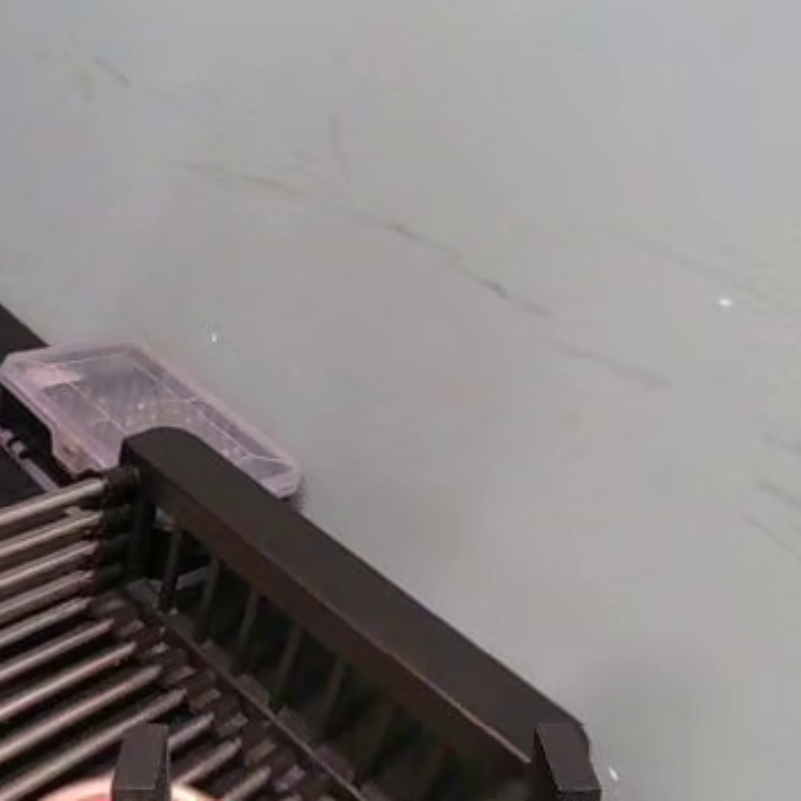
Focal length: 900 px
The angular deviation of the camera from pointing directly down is 65 deg.
